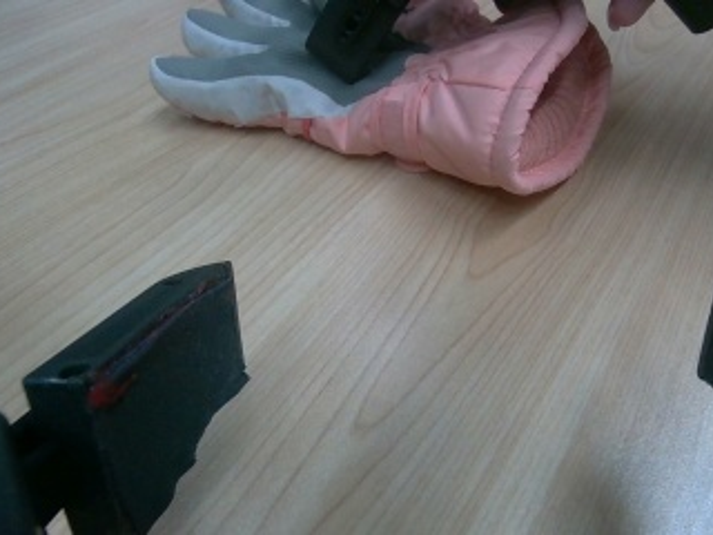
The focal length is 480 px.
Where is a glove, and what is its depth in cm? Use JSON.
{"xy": [482, 105], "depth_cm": 15.5}
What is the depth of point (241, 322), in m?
0.146
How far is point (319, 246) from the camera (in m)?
0.165
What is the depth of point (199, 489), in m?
0.114
